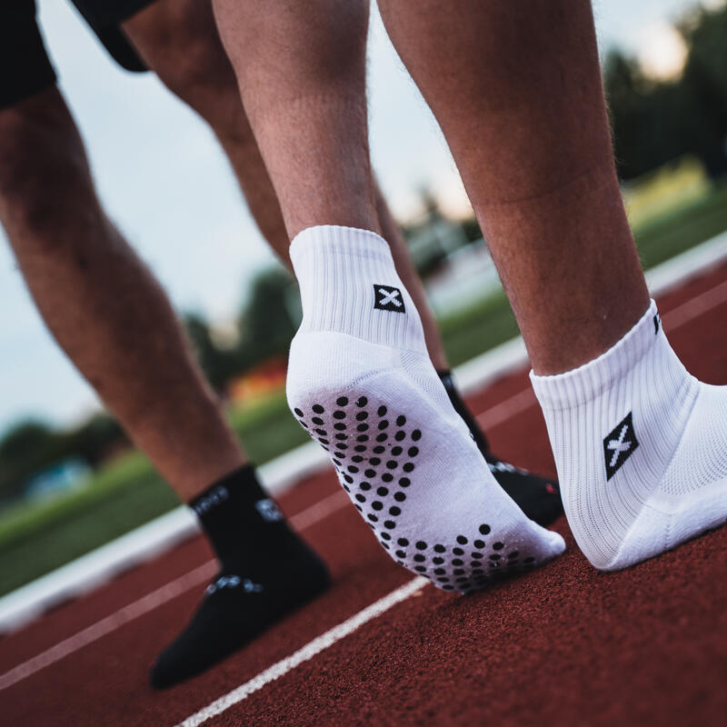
What's your best estimate of how long the white ribbed cuff seen at 599,367 is? A rough figure will do.
Approx. 104 millimeters.
What's your best estimate of how long the white sock seen at 396,419 is? A rough figure will do.
Approx. 303 millimeters.
Do you know how wide the white sock seen at 396,419 is? A rough figure will do.
Approx. 99 millimeters.
How much jaw opening does the black sock cuff seen at 236,510 require? A rough figure will do.
Approx. 74 millimeters.
Judging from the image, how far is the white ribbed cuff seen at 599,367 from the white sock seen at 396,419? A rough figure will do.
Approx. 156 millimeters.
Please report the distance between the lens and the black sock cuff seen at 236,510. A rough figure will do.
Approx. 1255 millimeters.
